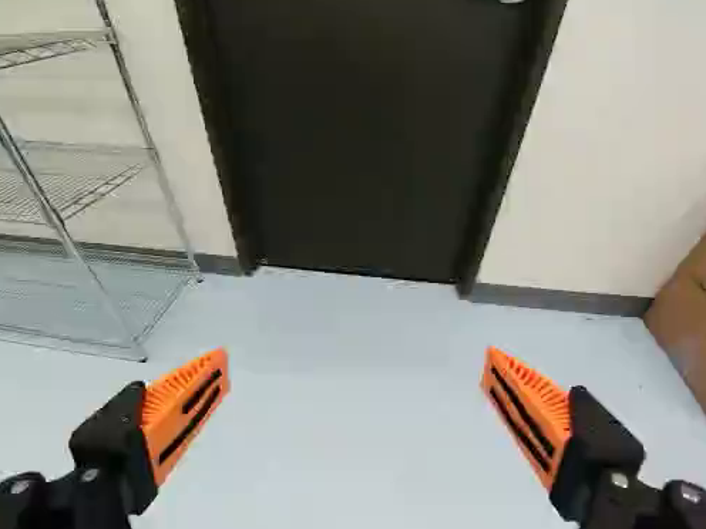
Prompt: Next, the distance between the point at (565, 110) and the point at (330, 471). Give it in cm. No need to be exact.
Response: Straight line: 116 cm.

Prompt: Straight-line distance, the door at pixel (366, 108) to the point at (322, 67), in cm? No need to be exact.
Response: Approximately 17 cm.

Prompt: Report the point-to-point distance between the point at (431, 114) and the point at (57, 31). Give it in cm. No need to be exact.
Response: About 110 cm, straight-line.

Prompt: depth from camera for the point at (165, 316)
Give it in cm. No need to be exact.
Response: Maybe 129 cm.

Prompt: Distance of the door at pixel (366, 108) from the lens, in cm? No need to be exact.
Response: Estimated at 106 cm.

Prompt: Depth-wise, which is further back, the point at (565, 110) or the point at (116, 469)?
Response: Probably the point at (565, 110).

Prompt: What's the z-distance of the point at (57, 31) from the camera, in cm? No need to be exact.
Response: The depth is 95 cm.

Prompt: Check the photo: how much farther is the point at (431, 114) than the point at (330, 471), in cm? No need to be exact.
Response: 17 cm.

